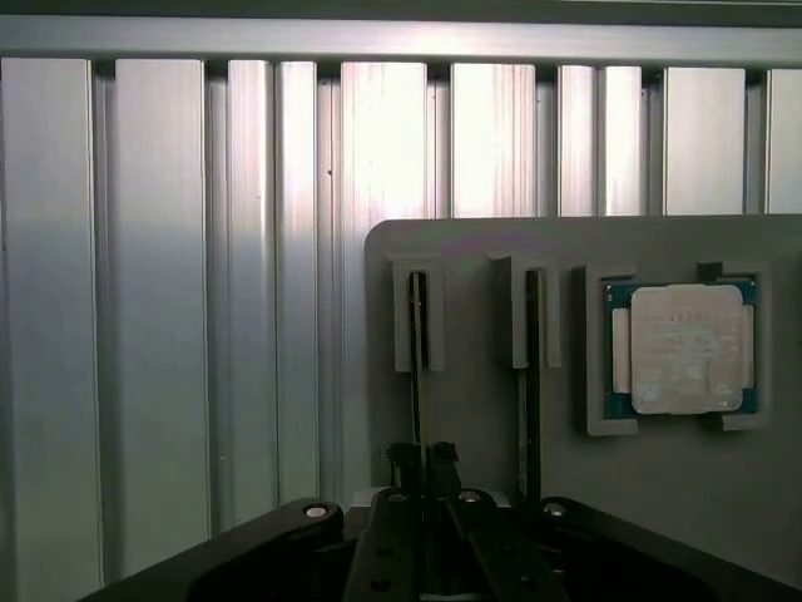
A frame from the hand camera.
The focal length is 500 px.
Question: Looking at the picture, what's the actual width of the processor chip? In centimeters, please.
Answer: Approx. 3.9 cm.

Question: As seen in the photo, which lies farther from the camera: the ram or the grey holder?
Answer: The grey holder.

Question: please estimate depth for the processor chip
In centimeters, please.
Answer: Approx. 16.2 cm.

